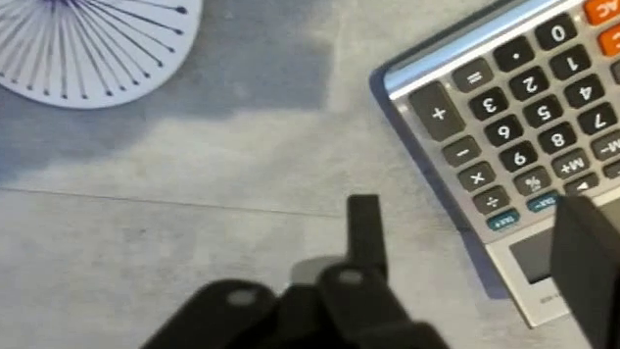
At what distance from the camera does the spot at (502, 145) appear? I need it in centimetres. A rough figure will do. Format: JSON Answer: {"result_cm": 29}
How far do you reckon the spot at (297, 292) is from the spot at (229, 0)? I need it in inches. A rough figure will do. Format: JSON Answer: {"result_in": 7}
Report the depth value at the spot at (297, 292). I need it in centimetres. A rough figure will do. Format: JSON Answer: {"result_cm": 13}
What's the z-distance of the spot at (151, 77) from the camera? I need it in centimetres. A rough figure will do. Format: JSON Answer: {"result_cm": 29}
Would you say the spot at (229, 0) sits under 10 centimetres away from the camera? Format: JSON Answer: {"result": false}
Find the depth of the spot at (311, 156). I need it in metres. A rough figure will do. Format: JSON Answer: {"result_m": 0.31}
